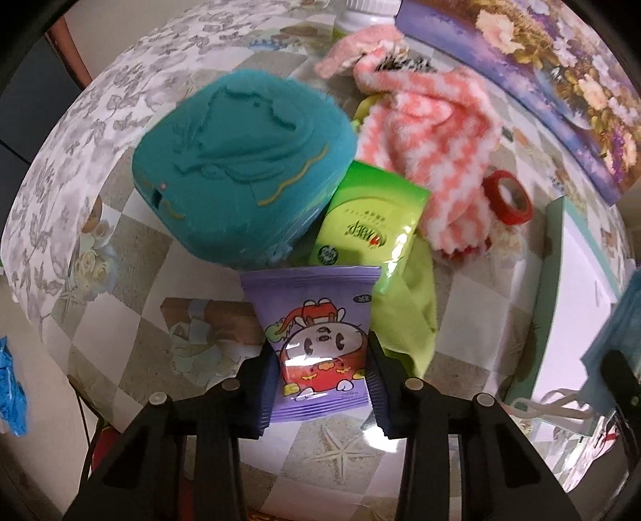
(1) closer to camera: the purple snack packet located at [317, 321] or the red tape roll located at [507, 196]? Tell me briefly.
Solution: The purple snack packet sits closer.
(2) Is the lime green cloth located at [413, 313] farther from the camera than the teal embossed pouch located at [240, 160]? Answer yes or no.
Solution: Yes
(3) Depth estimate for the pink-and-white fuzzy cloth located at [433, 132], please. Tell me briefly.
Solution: About 13.4 cm from the camera.
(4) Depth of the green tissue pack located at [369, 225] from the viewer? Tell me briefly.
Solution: 12.3 cm, roughly.
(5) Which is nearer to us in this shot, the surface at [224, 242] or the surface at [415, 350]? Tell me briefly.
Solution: The surface at [224, 242], it seems.
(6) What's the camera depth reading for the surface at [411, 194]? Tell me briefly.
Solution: It's about 11.7 cm away.
